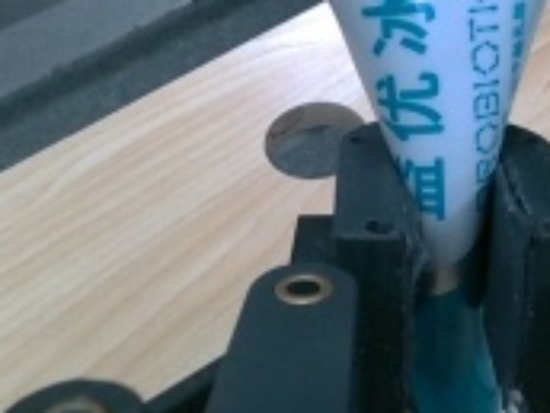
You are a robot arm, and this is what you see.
Estimate the distance from the camera to the small round dark grommet at (311, 139).
a) 64.3 cm
b) 9.1 cm
c) 33.5 cm
d) 17.4 cm
c)
Depth of the surface at (139, 372) from the viewer?
a) 27.1 cm
b) 14.6 cm
c) 4.3 cm
d) 7.9 cm
a)
Camera-wise, the surface at (468, 382) or the surface at (123, 56), which is closer?
a) the surface at (123, 56)
b) the surface at (468, 382)
b)
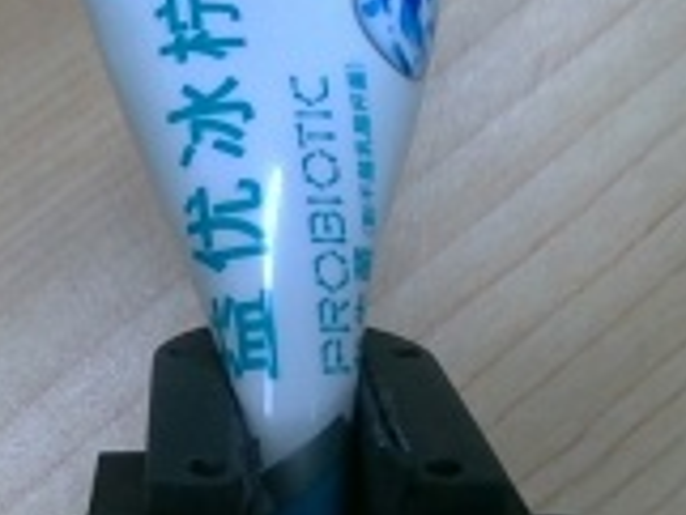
Estimate the distance from the camera to the surface at (134, 406).
a) 13.9 cm
b) 54.3 cm
c) 27.5 cm
d) 107.6 cm
a)
Depth of the soft white tube at (262, 117) from the viewer?
a) 8.5 cm
b) 35.4 cm
c) 17.4 cm
a)
Camera-wise, the surface at (74, 474) or the surface at (577, 23), which is closer?
a) the surface at (577, 23)
b) the surface at (74, 474)
b)
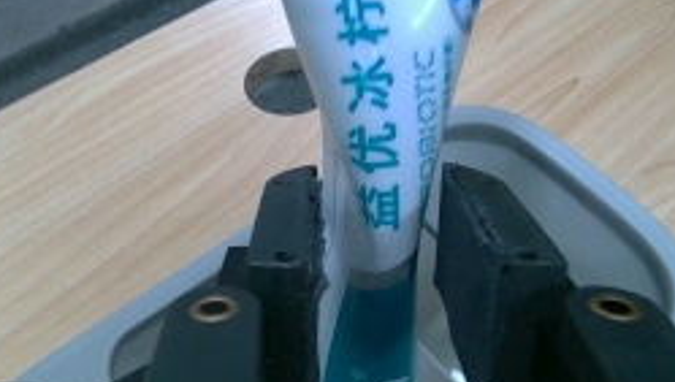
Estimate the distance from the camera to the pale grey plastic holder at (614, 223).
a) 13.3 cm
b) 6.5 cm
a)
Depth of the toothpaste tube at (383, 112) from the viewer?
a) 8.0 cm
b) 11.4 cm
a)
Camera-wise, the surface at (389, 155) or the surface at (673, 261), which is closer?
a) the surface at (673, 261)
b) the surface at (389, 155)
b)
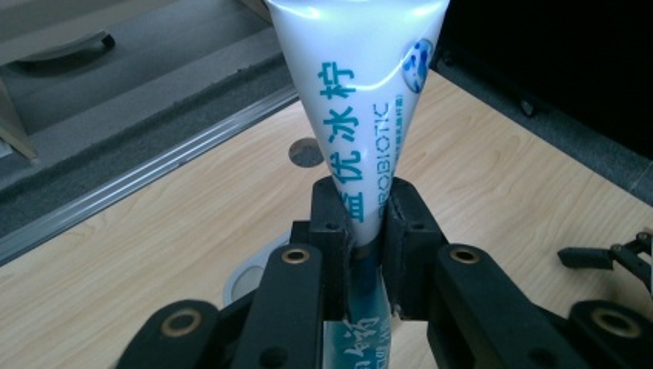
Estimate the distance from the camera to the white-and-teal toothpaste tube at (362, 108).
a) 1.9 cm
b) 7.4 cm
c) 3.8 cm
b)
Depth of the surface at (529, 286) from the viewer?
a) 32.8 cm
b) 67.0 cm
c) 136.5 cm
a)
Camera-wise, the surface at (2, 206) or the surface at (565, 172), which is closer?
a) the surface at (2, 206)
b) the surface at (565, 172)
b)
